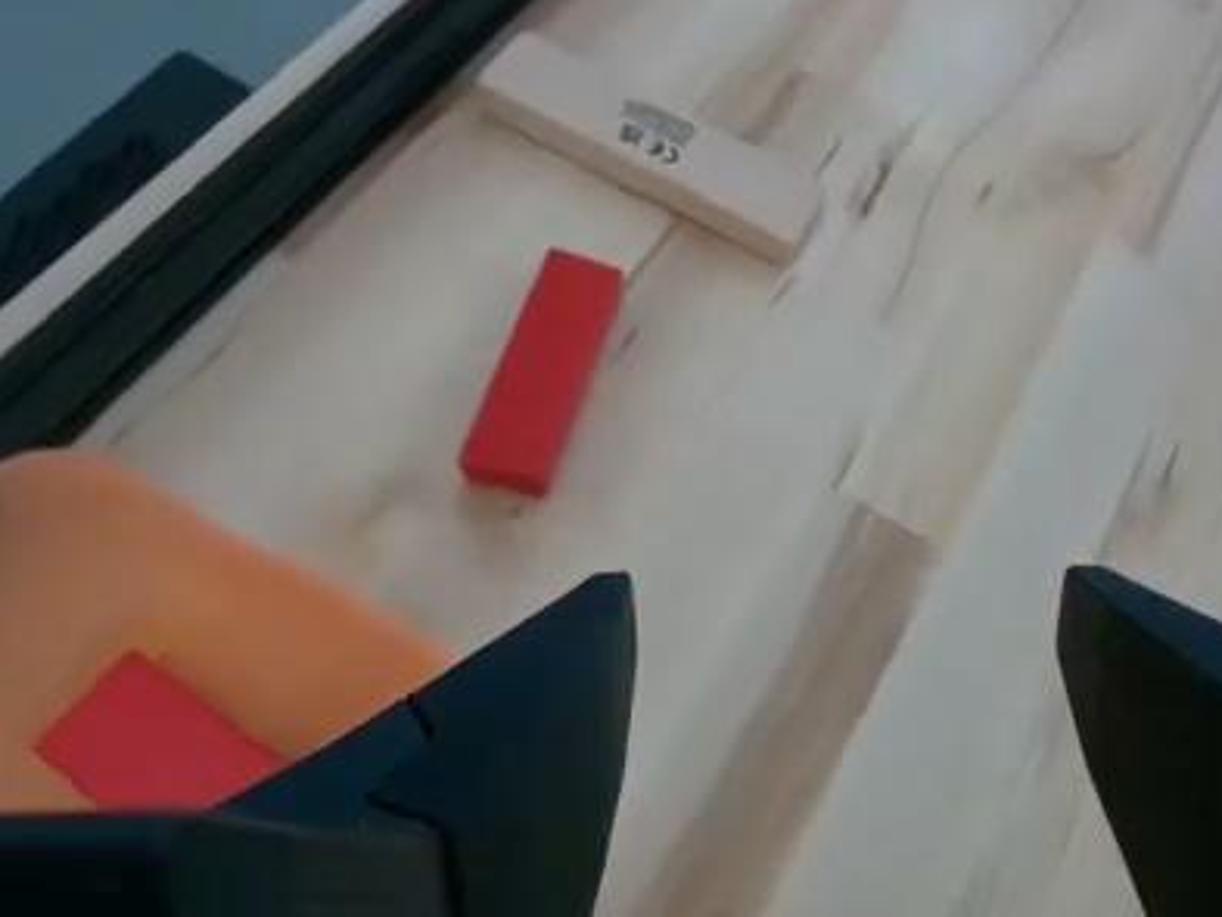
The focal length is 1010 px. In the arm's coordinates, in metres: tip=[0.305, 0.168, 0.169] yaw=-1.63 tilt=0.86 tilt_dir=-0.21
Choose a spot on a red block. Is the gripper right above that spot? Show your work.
Red block: at (533, 402)
Going straight down, the gripper lands at: (675, 829)
Gap right in the picture ≈ -0.048 m
Gap up in the picture ≈ 0.112 m
Picture right, in the arm's axes = (cos(yaw), sin(yaw)) = (cos(-1.63), sin(-1.63)) = (-0.059, -0.998)
Picture up, in the arm's axes = (-sin(yaw), cos(yaw)) = (0.998, -0.059)
Move = gap right × picture right + gap up × picture up = -0.048 × (-0.059, -0.998) + 0.112 × (0.998, -0.059) = (0.115, 0.041) m
Goal = tip + move = (0.305, 0.168) + (0.115, 0.041) = (0.420, 0.209) m
Distance to move = √(0.115² + 0.041²) = 0.122 m
Lined up (within 0.02 m)? 0.122 ≥ 0.02, so no
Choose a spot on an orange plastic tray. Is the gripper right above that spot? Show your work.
Orange plastic tray: at (63, 573)
Going straight down, the gripper lands at: (675, 829)
Gap right in the picture ≈ -0.149 m
Gap up in the picture ≈ 0.048 m
Picture right, in the arm's axes = (cos(yaw), sin(yaw)) = (cos(-1.63), sin(-1.63)) = (-0.059, -0.998)
Picture up, in the arm's axes = (-sin(yaw), cos(yaw)) = (0.998, -0.059)
Move = gap right × picture right + gap up × picture up = -0.149 × (-0.059, -0.998) + 0.048 × (0.998, -0.059) = (0.057, 0.146) m
Goal = tip + move = (0.305, 0.168) + (0.057, 0.146) = (0.362, 0.314) m
Distance to move = √(0.057² + 0.146²) = 0.157 m
Lined up (within 0.02 m)? 0.157 ≥ 0.02, so no
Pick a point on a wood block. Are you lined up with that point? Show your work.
Wood block: at (676, 163)
Going straight down, the gripper lands at: (675, 829)
Gap right in the picture ≈ -0.010 m
Gap up in the picture ≈ 0.209 m
Picture right, in the arm's axes = (cos(yaw), sin(yaw)) = (cos(-1.63), sin(-1.63)) = (-0.059, -0.998)
Picture up, in the arm's axes = (-sin(yaw), cos(yaw)) = (0.998, -0.059)
Move = gap right × picture right + gap up × picture up = -0.010 × (-0.059, -0.998) + 0.209 × (0.998, -0.059) = (0.209, -0.002) m
Goal = tip + move = (0.305, 0.168) + (0.209, -0.002) = (0.514, 0.166) m
Distance to move = √(0.209² + (-0.002)²) = 0.209 m
Lined up (within 0.02 m)? 0.209 ≥ 0.02, so no
